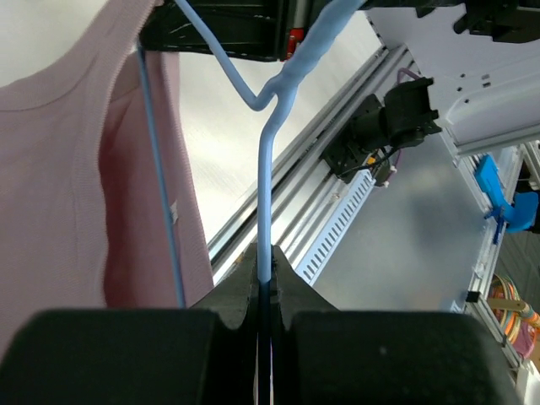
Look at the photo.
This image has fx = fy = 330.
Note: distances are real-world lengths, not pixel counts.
* **direct distance point (46,152)–point (251,24):** 23.0 cm
* **proximity winner point (240,173) vs point (213,36):** Point (213,36)
* **point (197,193) observed depth:** 39.2 cm
* **point (346,66) z-depth:** 60.3 cm
* **straight-line distance point (277,24) to point (197,193):** 24.2 cm
* **distance from point (346,66) to point (240,173):** 32.8 cm
* **nearer of point (251,24) and point (46,152):** Point (251,24)
